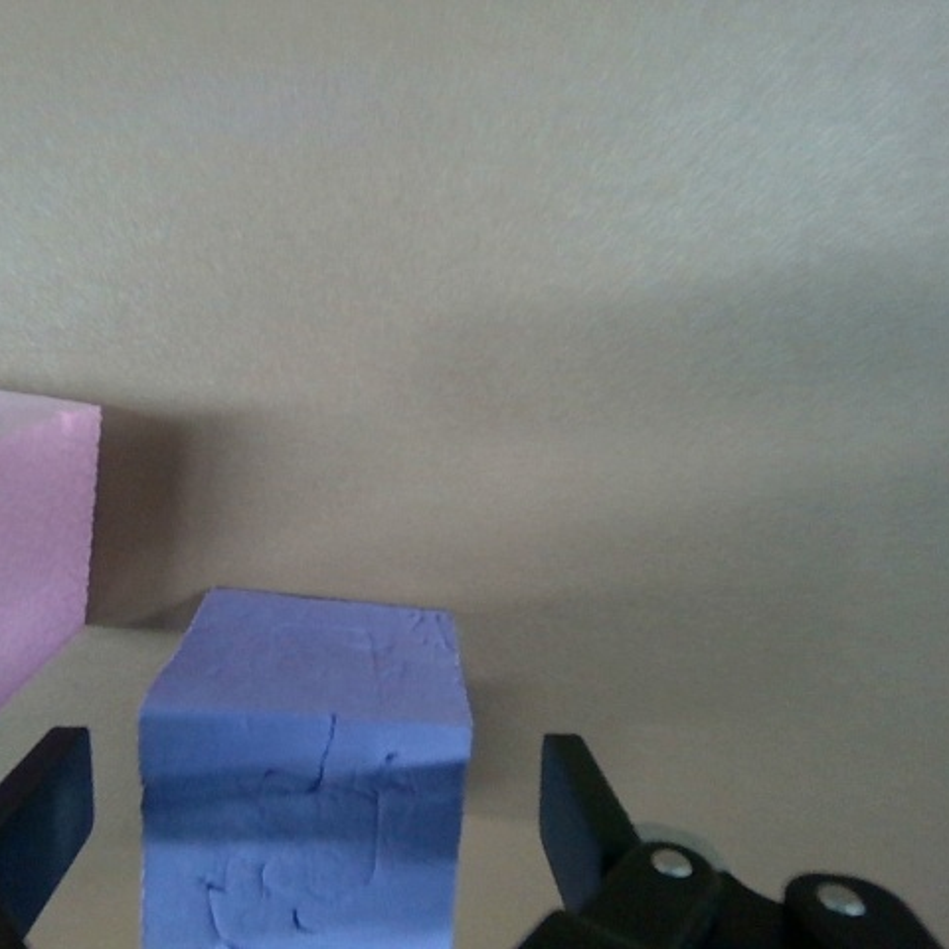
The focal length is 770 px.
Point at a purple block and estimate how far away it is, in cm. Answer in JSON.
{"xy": [305, 722], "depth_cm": 13.6}
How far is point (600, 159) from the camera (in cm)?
17.3
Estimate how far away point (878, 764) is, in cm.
20.0
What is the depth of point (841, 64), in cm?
16.6
